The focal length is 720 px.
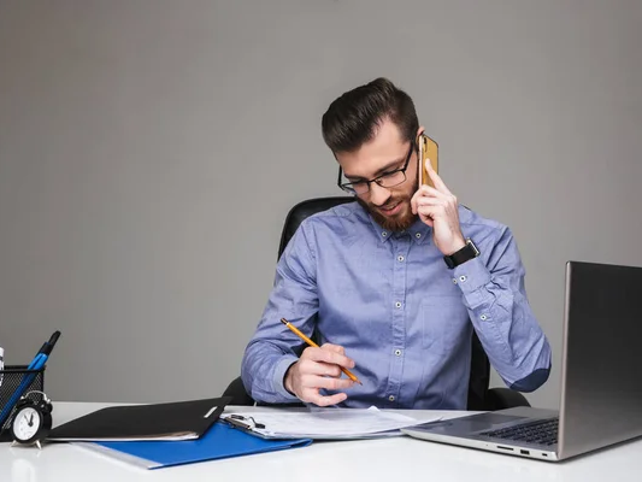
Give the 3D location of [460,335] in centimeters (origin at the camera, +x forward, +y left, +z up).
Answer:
(174, -34, -23)

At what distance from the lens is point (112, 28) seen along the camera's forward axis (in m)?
2.98

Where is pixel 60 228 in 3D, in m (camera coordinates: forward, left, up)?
(2.95, 1.06, 0.05)

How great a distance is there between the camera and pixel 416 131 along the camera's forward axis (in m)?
1.76

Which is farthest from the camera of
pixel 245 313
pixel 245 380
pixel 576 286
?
pixel 245 313

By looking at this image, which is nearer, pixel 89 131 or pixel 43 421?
pixel 43 421

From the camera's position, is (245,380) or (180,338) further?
(180,338)

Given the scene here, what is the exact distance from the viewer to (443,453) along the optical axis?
3.49ft

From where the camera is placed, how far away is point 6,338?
2955 millimetres

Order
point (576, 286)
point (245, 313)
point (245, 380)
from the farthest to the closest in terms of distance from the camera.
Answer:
point (245, 313), point (245, 380), point (576, 286)

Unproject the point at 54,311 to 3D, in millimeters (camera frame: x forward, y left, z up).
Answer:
(2943, 1084, -287)

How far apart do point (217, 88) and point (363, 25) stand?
0.64 m

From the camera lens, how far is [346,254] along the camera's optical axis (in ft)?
5.93

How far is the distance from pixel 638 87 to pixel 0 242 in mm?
2650

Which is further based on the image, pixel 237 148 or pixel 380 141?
pixel 237 148

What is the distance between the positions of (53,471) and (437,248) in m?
1.04

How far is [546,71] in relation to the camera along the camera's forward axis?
282 centimetres

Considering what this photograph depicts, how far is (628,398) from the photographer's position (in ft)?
3.67

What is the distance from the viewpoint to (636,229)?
279cm

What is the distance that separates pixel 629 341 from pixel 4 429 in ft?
3.23

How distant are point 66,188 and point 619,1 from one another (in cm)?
234

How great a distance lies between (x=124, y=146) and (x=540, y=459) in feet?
7.68

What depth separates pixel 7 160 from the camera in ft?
9.82
